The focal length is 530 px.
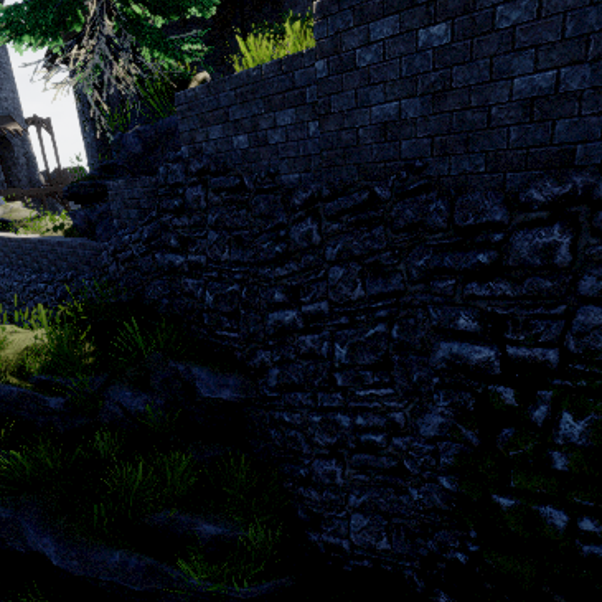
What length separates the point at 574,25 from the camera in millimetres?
4649

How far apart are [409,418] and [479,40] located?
3632 millimetres

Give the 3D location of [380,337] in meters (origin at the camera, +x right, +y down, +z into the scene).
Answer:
(0.89, 0.46, 6.19)

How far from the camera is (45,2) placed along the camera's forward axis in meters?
10.5

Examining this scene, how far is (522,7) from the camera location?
16.0 ft

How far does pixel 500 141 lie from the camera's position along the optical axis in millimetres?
5189

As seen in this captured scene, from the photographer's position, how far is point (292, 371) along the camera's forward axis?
7230 mm

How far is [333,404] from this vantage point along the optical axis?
6.66 m

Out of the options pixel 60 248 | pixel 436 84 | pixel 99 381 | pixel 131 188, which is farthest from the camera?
pixel 60 248

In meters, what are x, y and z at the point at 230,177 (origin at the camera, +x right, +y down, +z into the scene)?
(-1.06, -1.73, 7.96)

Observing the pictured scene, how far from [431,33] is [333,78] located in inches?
48.0

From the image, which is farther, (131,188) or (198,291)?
(131,188)

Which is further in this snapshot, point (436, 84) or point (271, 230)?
point (271, 230)

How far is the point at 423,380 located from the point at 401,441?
2.54ft

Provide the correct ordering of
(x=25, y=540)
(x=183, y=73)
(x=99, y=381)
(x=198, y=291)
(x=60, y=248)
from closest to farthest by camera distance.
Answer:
(x=25, y=540) < (x=99, y=381) < (x=198, y=291) < (x=183, y=73) < (x=60, y=248)

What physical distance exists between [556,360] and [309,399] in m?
3.10

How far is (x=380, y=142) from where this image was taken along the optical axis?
20.0 ft

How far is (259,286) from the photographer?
7.73 meters

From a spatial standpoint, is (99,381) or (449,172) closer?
(449,172)

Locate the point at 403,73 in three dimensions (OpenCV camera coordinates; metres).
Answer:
(0.97, -2.18, 5.75)

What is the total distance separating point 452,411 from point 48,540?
5.22 meters

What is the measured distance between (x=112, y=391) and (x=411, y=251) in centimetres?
478

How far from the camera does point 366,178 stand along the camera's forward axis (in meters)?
6.30
